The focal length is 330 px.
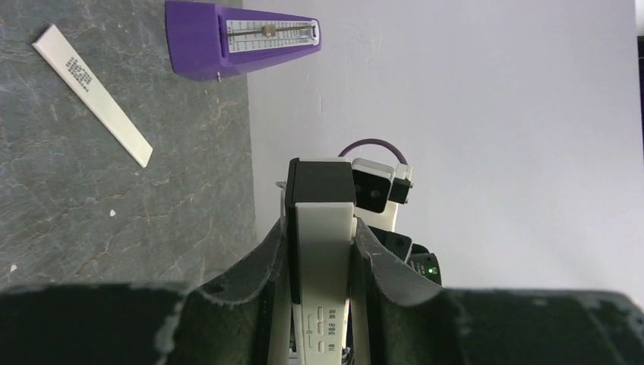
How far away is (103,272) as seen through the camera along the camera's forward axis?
0.982ft

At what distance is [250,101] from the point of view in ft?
2.736

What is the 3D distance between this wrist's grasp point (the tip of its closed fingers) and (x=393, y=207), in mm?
169

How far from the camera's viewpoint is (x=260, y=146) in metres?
0.828

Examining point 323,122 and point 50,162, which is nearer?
point 50,162

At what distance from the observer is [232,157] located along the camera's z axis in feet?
2.125

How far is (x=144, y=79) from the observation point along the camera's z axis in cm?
37.6

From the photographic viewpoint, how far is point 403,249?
27.4 centimetres

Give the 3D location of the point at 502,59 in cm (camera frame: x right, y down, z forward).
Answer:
(43.0, -30.2, 79.7)

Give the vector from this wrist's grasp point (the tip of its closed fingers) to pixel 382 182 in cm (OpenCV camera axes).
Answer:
(5.2, -1.9, 14.8)

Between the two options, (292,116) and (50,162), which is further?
(292,116)

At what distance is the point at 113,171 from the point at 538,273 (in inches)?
35.74

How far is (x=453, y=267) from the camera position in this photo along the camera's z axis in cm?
81.4

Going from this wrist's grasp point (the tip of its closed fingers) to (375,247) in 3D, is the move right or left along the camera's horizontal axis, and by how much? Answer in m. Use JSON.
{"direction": "right", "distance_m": 0.018}

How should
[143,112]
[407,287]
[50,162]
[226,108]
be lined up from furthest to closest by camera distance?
[226,108], [143,112], [50,162], [407,287]

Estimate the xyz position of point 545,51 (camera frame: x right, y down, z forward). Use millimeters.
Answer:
(534, -321, 790)

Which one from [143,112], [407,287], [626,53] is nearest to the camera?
[407,287]

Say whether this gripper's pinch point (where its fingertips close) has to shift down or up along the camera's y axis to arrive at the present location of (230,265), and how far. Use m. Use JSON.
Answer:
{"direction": "down", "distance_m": 0.134}

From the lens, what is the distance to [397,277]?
82 millimetres

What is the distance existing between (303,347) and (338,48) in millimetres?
791

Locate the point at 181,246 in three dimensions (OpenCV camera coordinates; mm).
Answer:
(-196, 86, 437)

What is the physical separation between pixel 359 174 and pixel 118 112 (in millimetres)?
249

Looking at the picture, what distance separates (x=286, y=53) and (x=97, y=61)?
23.3cm

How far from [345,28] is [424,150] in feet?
1.191

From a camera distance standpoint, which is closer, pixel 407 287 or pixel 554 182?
pixel 407 287

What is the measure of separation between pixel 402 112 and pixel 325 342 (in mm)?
737

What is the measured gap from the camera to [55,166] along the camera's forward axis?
10.10 inches
